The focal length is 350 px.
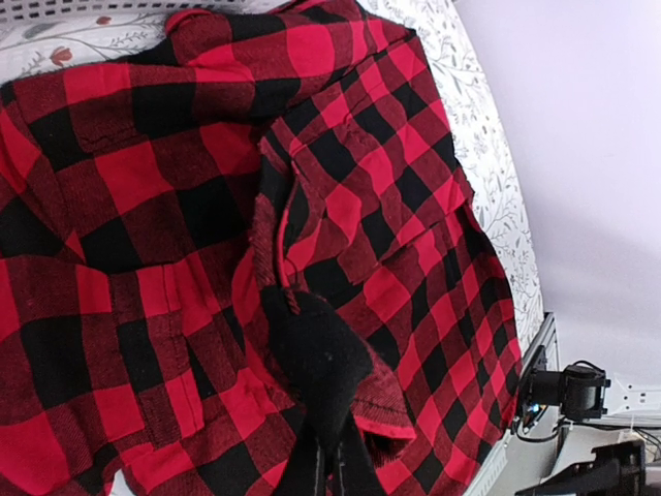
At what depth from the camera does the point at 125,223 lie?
0.175 meters

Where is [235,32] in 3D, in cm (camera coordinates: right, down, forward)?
(-5.7, -13.3, 19.0)

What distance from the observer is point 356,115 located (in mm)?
307

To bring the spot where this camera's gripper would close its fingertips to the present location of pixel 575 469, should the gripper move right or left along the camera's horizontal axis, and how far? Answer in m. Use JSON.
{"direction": "right", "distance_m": 0.204}

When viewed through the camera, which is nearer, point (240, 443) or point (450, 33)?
point (240, 443)

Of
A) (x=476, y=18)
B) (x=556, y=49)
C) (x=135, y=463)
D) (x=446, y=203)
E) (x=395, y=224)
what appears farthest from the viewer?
(x=476, y=18)

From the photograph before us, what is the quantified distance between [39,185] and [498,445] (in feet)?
2.007

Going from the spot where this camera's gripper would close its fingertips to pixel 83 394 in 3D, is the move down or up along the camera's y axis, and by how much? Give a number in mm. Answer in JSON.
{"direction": "down", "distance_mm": 20}

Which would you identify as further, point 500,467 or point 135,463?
point 500,467

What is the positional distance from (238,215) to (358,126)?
0.490ft

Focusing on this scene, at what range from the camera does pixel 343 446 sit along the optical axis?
0.235 feet

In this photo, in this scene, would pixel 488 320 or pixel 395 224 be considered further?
pixel 488 320

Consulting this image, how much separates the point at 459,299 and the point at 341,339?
32.5 centimetres

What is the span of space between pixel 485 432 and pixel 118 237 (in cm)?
46.0

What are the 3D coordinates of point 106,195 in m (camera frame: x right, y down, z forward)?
(-0.123, -0.027, 0.169)

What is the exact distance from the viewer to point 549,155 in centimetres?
57.4

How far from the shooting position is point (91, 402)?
0.132 m

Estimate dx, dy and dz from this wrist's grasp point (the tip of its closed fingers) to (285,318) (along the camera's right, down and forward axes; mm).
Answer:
(-14, -28, 16)

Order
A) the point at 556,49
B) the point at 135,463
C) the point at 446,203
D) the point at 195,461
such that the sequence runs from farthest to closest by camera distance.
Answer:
the point at 556,49, the point at 446,203, the point at 195,461, the point at 135,463

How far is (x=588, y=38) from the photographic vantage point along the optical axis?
44.5 centimetres

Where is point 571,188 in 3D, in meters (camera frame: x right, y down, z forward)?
(0.468, -0.105, 0.558)

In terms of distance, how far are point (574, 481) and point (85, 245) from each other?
360 mm

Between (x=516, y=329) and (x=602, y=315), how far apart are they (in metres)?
0.263

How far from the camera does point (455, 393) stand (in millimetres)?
363

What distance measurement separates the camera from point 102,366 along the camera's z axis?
0.146m

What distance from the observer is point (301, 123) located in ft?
0.843

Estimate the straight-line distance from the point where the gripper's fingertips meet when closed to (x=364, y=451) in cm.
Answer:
2.6
